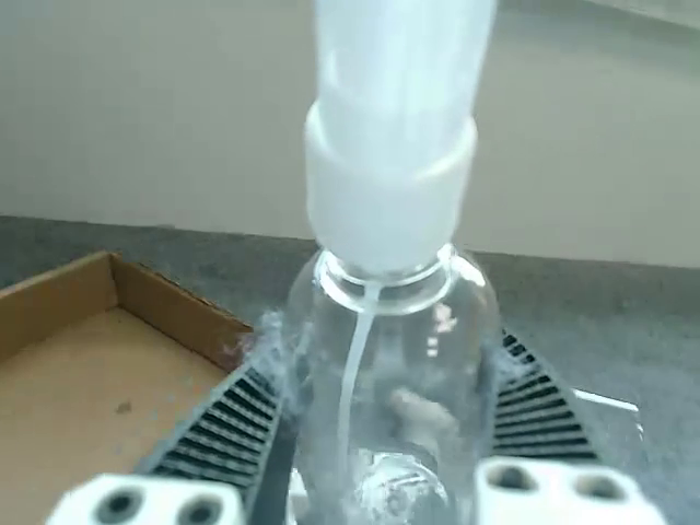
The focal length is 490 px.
[request] How far would I have to move to get from the capped bottle at x=388, y=373 to the box at x=77, y=382 in a straight line? In centimeters, please. Number only.
[reply] 24.9
[request] Is the spot at pixel x=88, y=396 nearer than 20 cm to the camera or not? (Y/N)
[reply] N
[request] Distance, the spot at pixel x=7, y=295 to the spot at pixel x=280, y=175? In centimeters, please. Number only.
[reply] 22.8
[request] the spot at pixel x=480, y=218 further from lens than the capped bottle at x=388, y=373
(Y/N)
[reply] Y
[request] How much distance lies between the spot at pixel x=401, y=131 and the spot at pixel x=88, y=396, point to point? In centimeters, please. Number only.
[reply] 27.6
